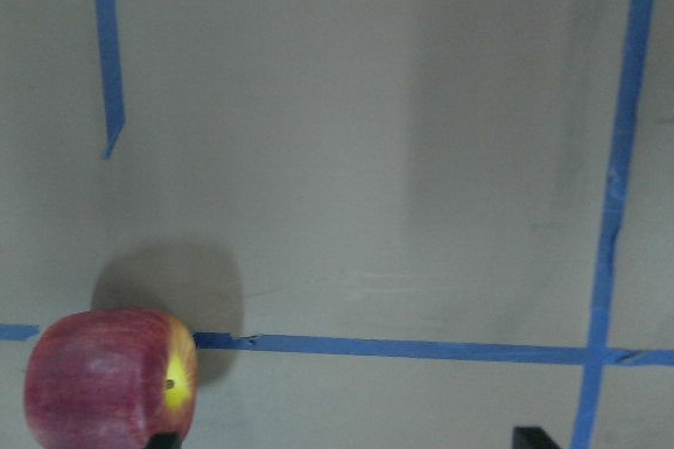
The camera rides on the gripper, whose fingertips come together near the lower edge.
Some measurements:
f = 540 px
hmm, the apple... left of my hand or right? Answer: left
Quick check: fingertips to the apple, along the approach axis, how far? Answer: about 8 cm
